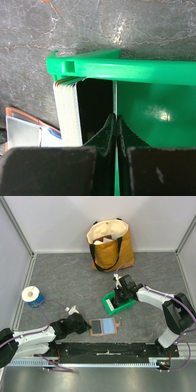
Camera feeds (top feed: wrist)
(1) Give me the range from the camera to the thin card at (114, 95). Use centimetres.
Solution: 17.3 centimetres.
